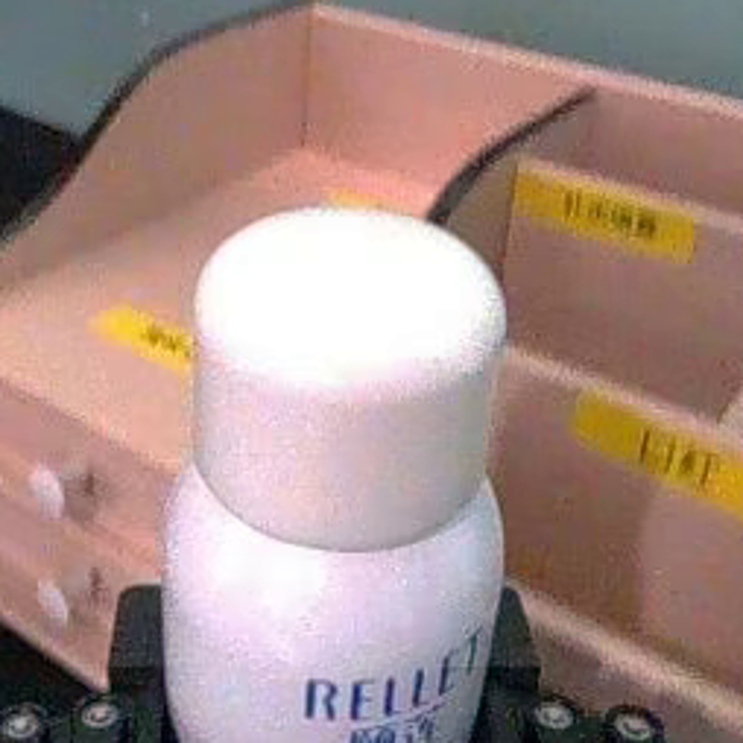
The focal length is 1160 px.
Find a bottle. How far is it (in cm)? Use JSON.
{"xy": [334, 513], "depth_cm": 11.8}
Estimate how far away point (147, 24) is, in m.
0.590
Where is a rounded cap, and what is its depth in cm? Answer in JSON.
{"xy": [346, 323], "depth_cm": 11.3}
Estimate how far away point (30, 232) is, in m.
0.329
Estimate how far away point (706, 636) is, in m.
0.257
